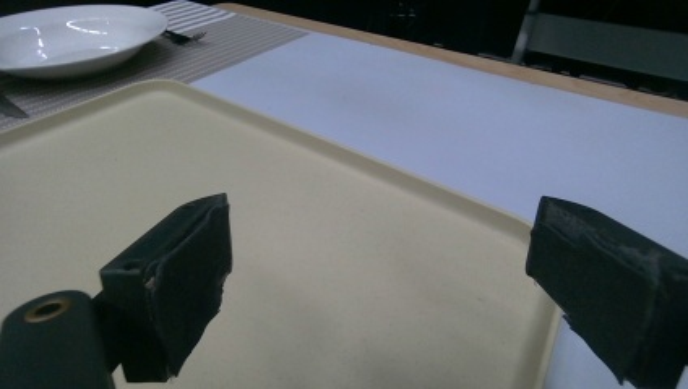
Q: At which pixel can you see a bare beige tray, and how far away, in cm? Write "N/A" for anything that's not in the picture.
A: <325, 243>, 20.2 cm
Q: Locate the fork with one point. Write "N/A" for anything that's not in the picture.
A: <180, 38>
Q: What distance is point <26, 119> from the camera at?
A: 30.5 cm
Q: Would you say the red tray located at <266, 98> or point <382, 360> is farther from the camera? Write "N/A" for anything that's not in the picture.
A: N/A
